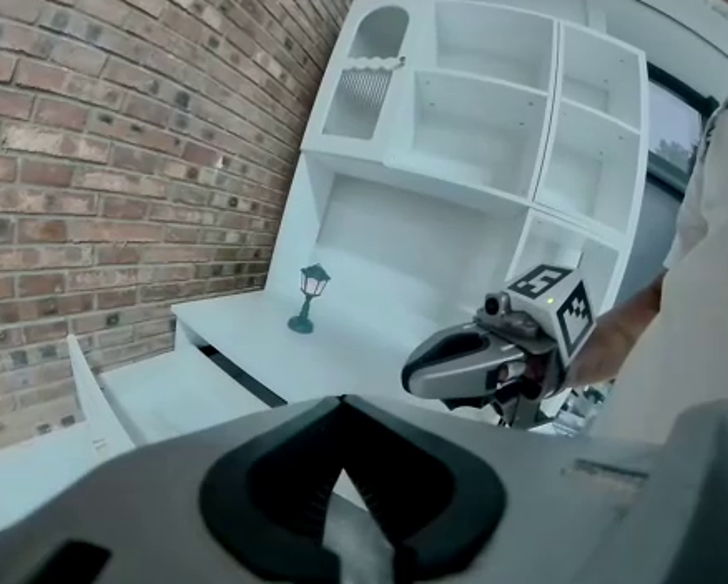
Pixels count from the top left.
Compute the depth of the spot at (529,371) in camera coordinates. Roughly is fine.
21 cm
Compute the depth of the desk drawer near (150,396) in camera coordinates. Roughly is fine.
46 cm
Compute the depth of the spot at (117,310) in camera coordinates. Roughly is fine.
48 cm
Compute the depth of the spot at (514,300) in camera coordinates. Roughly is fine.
23 cm
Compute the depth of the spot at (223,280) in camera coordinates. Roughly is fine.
82 cm
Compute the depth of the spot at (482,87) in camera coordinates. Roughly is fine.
59 cm
